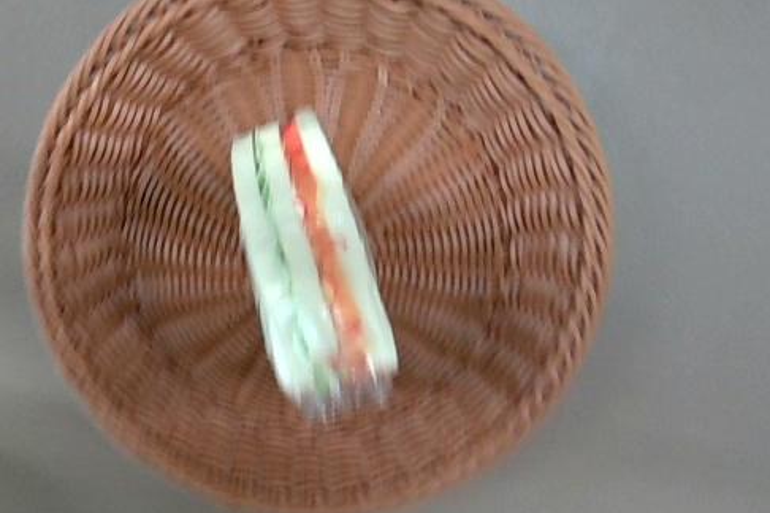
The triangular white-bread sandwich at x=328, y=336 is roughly 0.05 m across.
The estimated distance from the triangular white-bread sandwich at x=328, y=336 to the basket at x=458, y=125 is 0.15 m.
